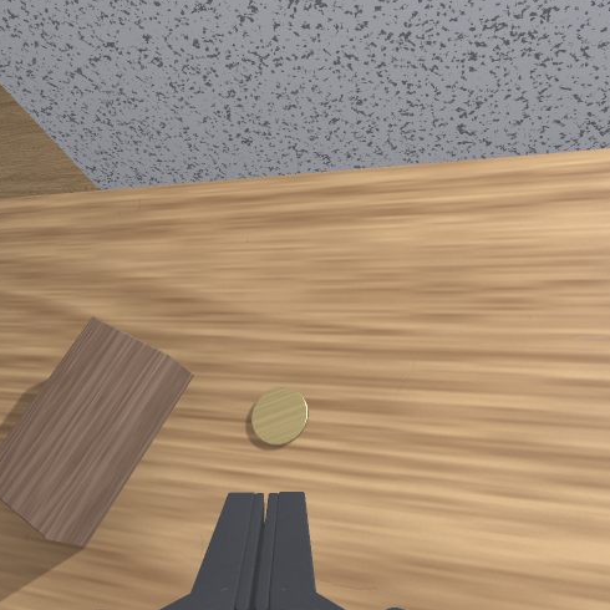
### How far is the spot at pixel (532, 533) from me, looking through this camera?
It's 188 millimetres away.

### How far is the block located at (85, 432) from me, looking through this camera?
It's 229 millimetres away.

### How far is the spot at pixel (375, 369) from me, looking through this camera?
It's 232 millimetres away.

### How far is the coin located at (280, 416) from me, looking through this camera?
It's 232 millimetres away.

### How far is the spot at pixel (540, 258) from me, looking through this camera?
It's 232 millimetres away.

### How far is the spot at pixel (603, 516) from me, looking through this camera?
It's 184 millimetres away.

